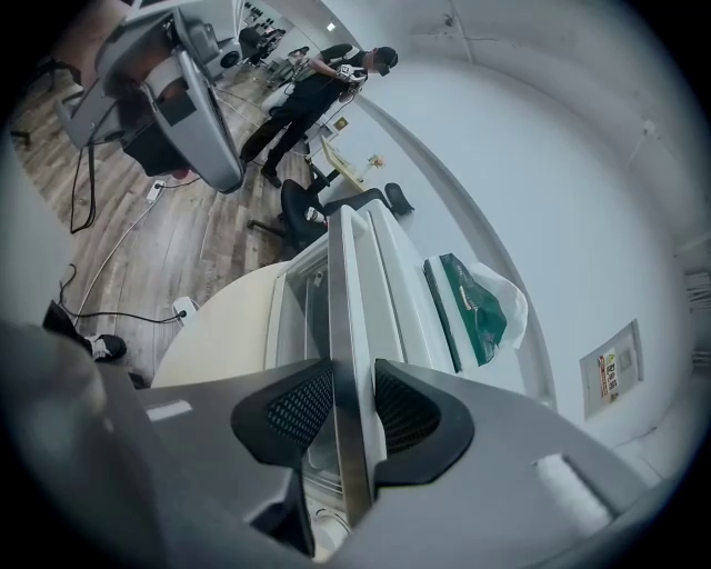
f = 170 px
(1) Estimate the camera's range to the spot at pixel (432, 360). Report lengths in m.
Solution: 0.110 m.
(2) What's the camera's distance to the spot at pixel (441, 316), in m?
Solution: 0.187 m.
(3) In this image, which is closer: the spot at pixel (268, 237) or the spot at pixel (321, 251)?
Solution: The spot at pixel (321, 251).
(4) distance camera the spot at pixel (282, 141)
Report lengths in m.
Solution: 1.175 m.
